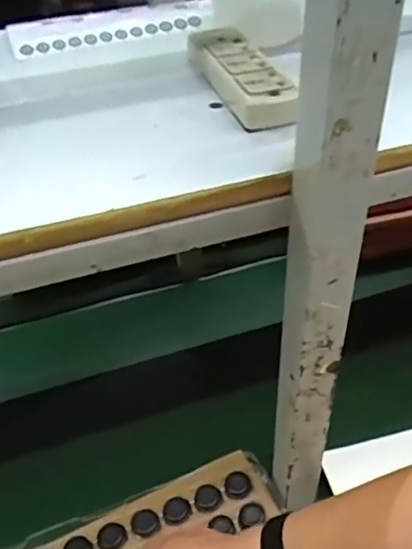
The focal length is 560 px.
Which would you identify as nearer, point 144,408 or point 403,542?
point 403,542

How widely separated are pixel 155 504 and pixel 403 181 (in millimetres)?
434

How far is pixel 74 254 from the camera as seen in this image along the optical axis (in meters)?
0.37

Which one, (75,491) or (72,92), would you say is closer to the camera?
(72,92)

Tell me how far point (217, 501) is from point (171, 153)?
0.39 m

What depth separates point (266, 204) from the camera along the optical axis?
39.1 centimetres

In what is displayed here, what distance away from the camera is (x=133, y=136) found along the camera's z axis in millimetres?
465

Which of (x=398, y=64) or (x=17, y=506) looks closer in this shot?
(x=398, y=64)

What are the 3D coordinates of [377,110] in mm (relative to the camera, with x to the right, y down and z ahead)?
(101, -96, 326)

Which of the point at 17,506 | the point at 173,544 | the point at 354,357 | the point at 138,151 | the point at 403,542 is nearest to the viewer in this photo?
the point at 403,542

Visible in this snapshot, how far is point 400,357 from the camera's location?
2.881 ft

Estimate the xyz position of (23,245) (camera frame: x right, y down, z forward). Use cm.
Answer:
(-11.5, -1.9, 35.8)

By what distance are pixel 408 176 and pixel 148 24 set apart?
339 millimetres

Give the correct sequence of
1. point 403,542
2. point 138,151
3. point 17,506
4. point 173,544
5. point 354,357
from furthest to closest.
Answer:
1. point 354,357
2. point 17,506
3. point 173,544
4. point 138,151
5. point 403,542

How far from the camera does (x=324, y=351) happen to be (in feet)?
1.51

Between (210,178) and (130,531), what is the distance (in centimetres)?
39.7

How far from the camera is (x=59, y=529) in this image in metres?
0.61

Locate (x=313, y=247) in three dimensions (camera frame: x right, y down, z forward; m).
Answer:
(0.074, -0.018, 0.382)

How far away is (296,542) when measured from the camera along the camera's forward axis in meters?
0.43

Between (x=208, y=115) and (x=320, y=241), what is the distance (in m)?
0.15

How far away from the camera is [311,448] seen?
1.849 feet

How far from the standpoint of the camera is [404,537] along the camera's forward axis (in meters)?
0.38

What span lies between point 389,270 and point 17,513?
0.70 m
